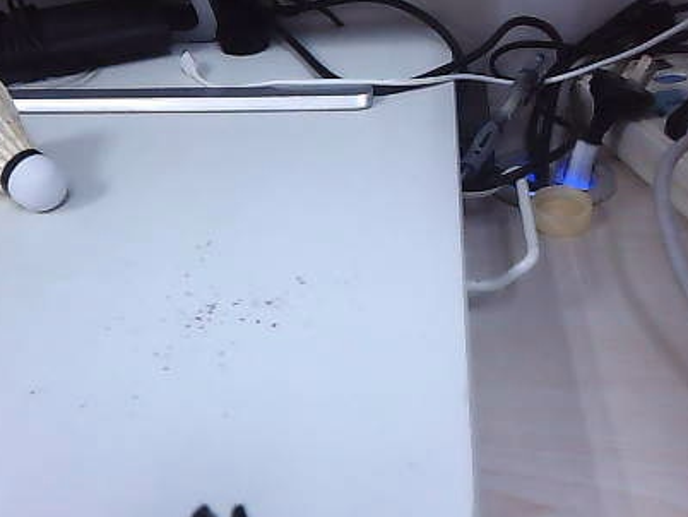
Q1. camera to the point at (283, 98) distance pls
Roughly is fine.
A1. 0.45 m

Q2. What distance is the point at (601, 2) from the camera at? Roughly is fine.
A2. 0.56 m

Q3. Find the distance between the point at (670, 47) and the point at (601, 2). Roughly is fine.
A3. 0.07 m

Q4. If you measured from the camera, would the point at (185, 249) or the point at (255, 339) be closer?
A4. the point at (255, 339)

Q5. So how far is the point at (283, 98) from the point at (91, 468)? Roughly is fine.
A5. 0.27 m

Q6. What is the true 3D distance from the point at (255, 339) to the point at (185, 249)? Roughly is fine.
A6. 0.07 m

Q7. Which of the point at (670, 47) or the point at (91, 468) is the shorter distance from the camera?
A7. the point at (91, 468)

